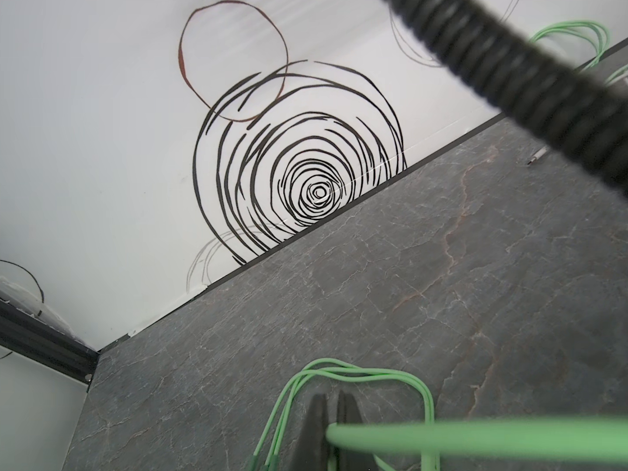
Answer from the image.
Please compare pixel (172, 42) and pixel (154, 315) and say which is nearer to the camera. pixel (172, 42)
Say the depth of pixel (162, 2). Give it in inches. 12 in
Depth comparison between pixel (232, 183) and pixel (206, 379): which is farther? pixel (232, 183)
